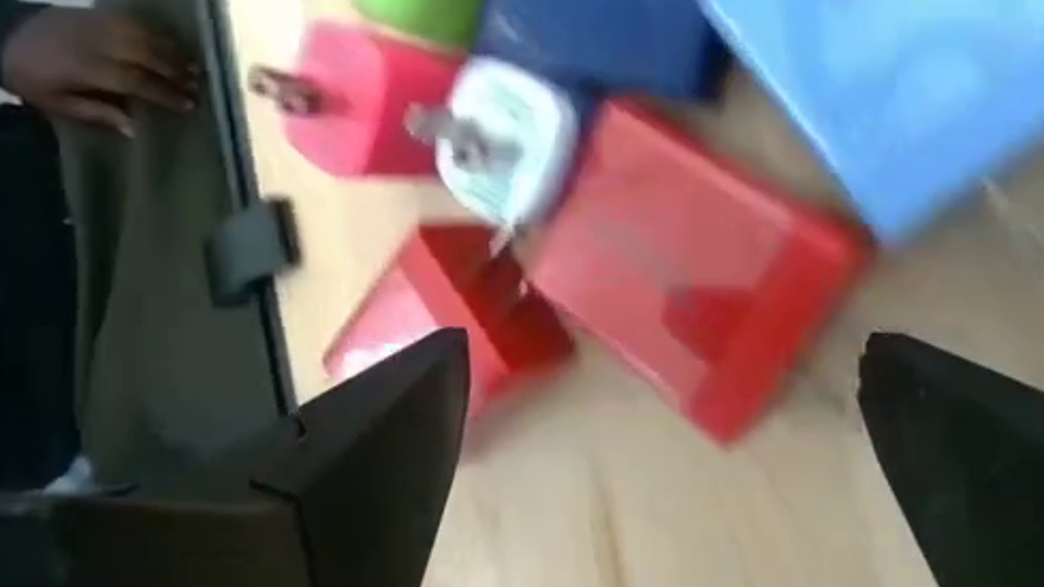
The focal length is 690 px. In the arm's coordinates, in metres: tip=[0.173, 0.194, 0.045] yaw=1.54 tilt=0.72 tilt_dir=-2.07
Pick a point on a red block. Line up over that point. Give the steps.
Red block: pixel (686, 299)
Where the gripper would land: (724, 329)
Error right in the picture ≈ -0.007 m
Error up in the picture ≈ 0.005 m
Picture right, in the arm's axes = (cos(yaw), sin(yaw)) = (cos(1.54), sin(1.54)) = (0.031, 1.000)
Picture up, in the arm's axes = (-sin(yaw), cos(yaw)) = (-1.000, 0.031)
Move = error right × picture right + error up × picture up = -0.007 × (0.031, 1.000) + 0.005 × (-1.000, 0.031) = (-0.005, -0.007) m
Goal = tip + move = (0.173, 0.194) + (-0.005, -0.007) = (0.168, 0.187) m
Length of the move = √((-0.005)² + (-0.007)²) = 0.009 m
Lined up already (within 0.02 m)? 0.009 < 0.02, so yes
